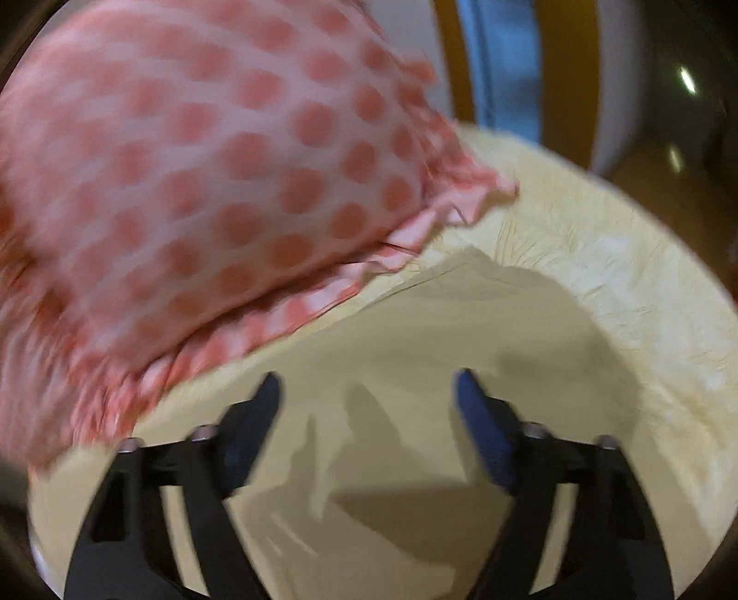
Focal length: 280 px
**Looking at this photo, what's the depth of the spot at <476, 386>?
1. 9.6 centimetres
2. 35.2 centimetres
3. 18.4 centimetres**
1

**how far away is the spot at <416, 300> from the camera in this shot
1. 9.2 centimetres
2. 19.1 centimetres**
2

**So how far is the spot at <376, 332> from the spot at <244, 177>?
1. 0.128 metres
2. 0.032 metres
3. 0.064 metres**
1

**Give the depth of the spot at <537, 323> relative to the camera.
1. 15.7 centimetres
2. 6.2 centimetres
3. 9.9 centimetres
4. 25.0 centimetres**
1

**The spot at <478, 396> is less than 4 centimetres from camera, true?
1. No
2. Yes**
1

